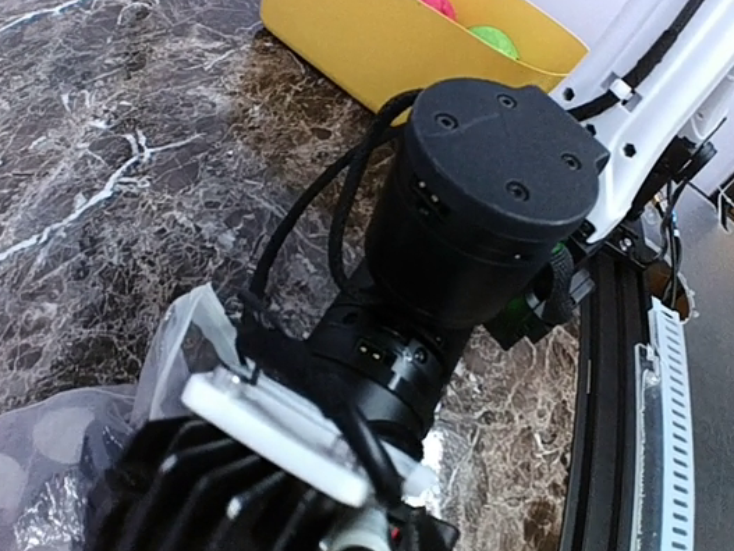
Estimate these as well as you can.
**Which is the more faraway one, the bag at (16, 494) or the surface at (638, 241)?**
Probably the surface at (638, 241).

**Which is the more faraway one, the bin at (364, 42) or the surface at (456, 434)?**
Probably the bin at (364, 42).

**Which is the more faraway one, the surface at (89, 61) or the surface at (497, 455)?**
Probably the surface at (89, 61).

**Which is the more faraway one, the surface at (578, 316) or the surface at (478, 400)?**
Probably the surface at (578, 316).

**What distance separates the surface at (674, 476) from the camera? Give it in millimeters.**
Around 274 mm.

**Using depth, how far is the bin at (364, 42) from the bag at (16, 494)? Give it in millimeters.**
Roughly 369 mm.

